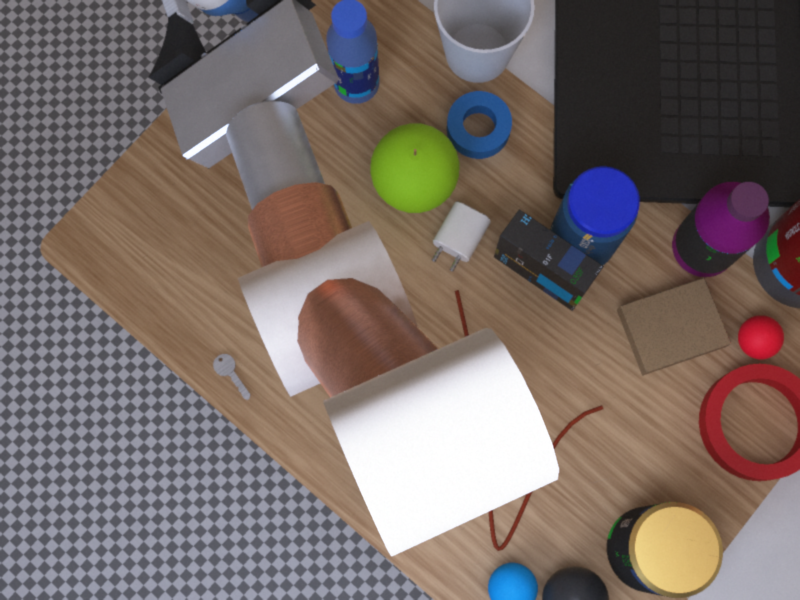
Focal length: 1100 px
which farther the jar vs the cup: cup
gripper opening for the ball at (761, 337) (centimeters): 3.8
required jaw opening for the jar (centimeters): 6.0
